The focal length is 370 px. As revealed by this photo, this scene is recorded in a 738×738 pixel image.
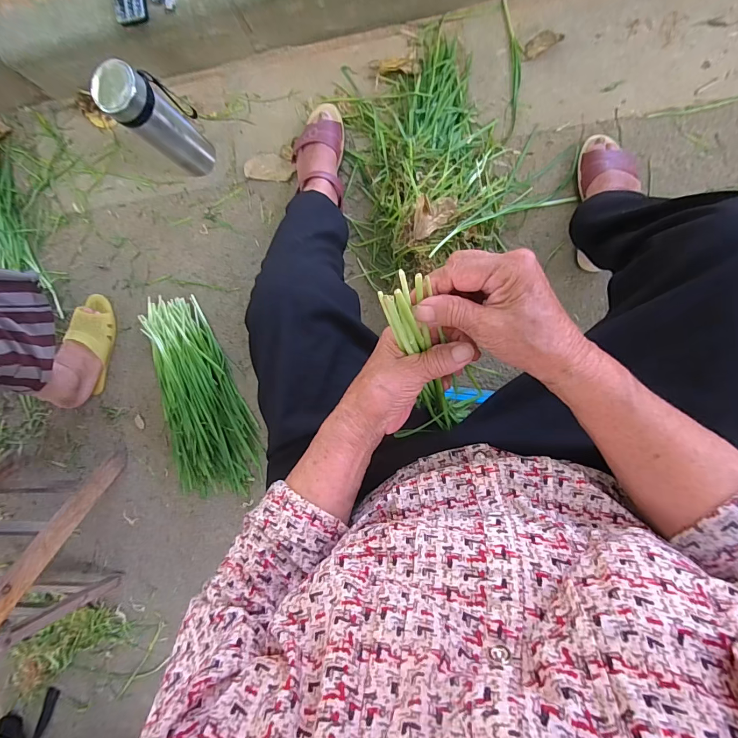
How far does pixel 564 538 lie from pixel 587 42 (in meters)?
0.901

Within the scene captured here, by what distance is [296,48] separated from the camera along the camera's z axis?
2.613ft

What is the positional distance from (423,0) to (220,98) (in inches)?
18.11

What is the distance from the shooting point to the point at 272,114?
0.813 m

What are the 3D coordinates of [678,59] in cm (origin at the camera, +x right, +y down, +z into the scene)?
(56.5, -56.4, 68.4)

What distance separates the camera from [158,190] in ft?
2.887

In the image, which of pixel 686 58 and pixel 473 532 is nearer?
pixel 473 532

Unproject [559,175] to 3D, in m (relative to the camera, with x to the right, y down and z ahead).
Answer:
(0.367, -0.374, 0.723)

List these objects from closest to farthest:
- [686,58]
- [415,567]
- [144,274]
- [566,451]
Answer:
[415,567] < [566,451] < [686,58] < [144,274]

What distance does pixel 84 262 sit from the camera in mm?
919

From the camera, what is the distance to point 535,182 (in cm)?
73.3

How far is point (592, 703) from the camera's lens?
163mm

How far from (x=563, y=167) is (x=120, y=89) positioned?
796mm

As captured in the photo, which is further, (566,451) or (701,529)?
(566,451)

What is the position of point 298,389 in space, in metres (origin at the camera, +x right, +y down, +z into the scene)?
(-0.076, 0.022, 0.404)

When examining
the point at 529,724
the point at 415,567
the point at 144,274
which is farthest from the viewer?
the point at 144,274

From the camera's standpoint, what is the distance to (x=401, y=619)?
0.687 feet

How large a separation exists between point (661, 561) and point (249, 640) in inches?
9.87

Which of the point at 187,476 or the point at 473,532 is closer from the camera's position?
the point at 473,532

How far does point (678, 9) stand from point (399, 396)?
37.00 inches

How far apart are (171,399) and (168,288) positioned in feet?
0.856

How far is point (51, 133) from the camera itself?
35.88 inches

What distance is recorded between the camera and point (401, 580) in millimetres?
242
